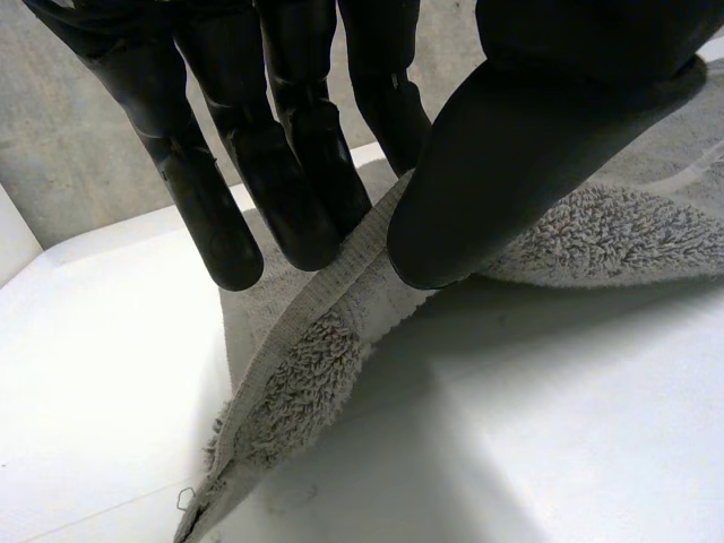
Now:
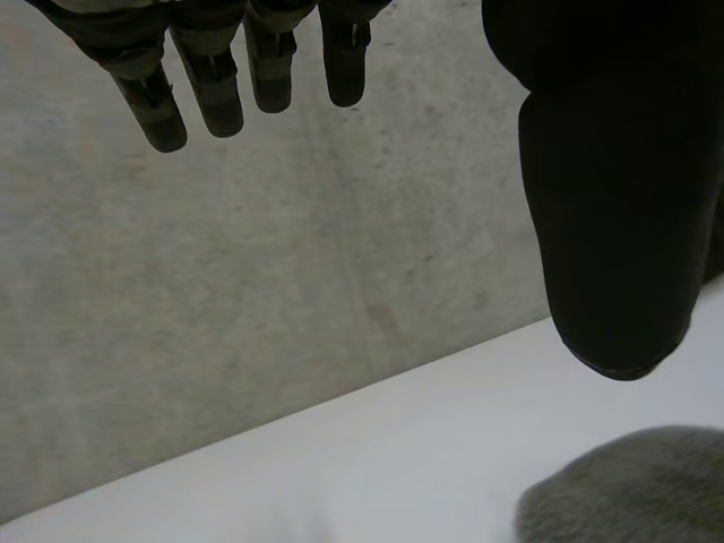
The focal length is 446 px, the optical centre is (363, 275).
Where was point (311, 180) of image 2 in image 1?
out of view
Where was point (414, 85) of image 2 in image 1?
out of view
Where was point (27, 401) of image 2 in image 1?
[63, 124]
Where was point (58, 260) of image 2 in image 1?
out of view
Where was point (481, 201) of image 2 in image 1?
out of view
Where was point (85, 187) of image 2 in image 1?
out of view
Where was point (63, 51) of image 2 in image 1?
out of view
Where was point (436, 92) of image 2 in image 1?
out of view
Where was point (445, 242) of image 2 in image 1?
out of view
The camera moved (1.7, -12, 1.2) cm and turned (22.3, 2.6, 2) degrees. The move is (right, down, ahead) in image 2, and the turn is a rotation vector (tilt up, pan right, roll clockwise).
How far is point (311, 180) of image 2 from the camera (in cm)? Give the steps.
In image 1: out of view, so can't triangulate
Depth ~ 67.8 cm
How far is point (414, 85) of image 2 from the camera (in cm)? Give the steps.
In image 1: out of view, so can't triangulate
Depth ~ 72.4 cm
